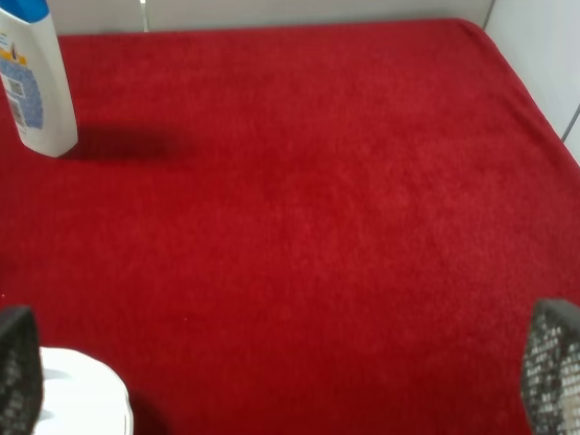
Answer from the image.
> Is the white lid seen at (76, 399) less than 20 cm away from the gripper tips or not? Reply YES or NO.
NO
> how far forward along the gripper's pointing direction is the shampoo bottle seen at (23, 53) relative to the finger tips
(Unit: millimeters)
351 mm
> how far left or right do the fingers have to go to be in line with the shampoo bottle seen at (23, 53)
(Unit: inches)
6.3 in left
